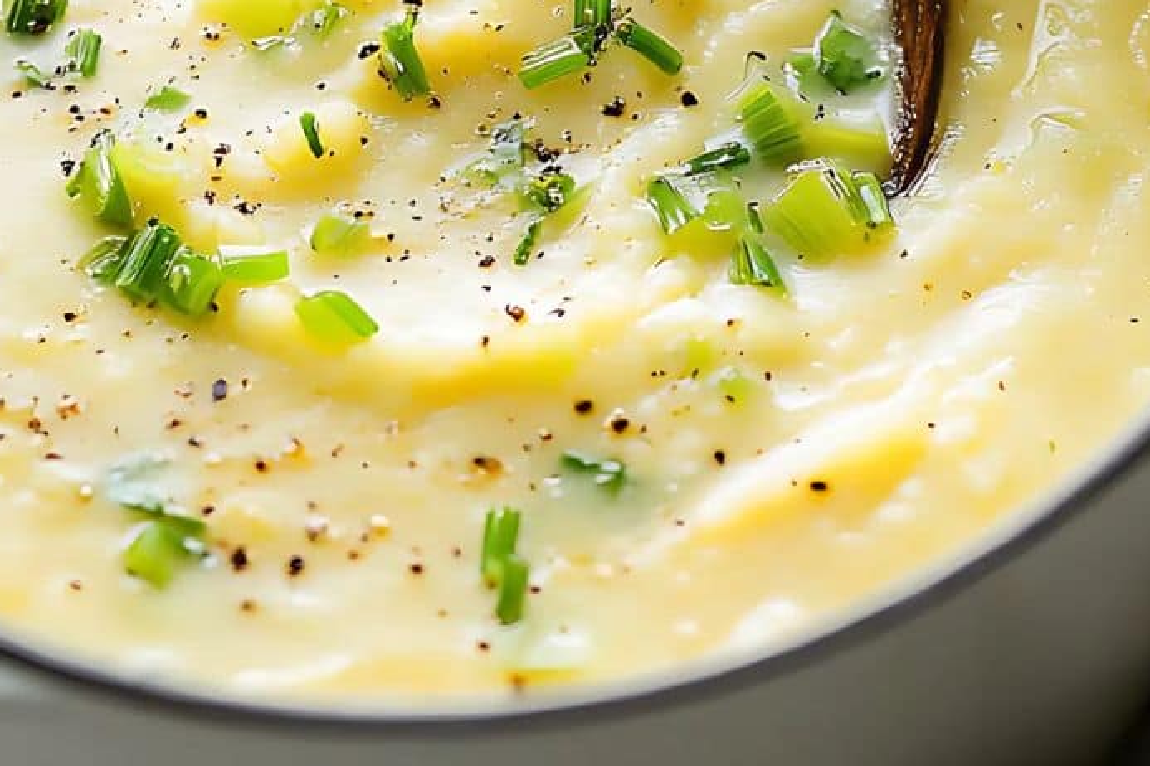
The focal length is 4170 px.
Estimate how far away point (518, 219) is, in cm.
50.2
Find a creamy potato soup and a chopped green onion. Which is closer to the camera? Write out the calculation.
Creamy potato soup: pixel (359, 48), depth ≈ 51.5 cm
Chopped green onion: pixel (503, 564), depth ≈ 46.3 cm
Compare the depths: 46.3 < 51.5
Answer: chopped green onion
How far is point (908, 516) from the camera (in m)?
0.469
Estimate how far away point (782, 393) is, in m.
0.482
